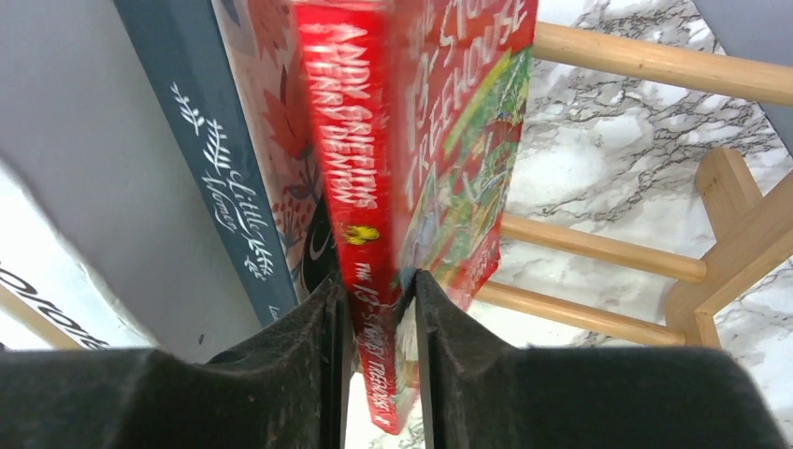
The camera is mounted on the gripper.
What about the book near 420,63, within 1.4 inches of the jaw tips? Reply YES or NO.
NO
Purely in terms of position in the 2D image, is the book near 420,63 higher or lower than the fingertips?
higher
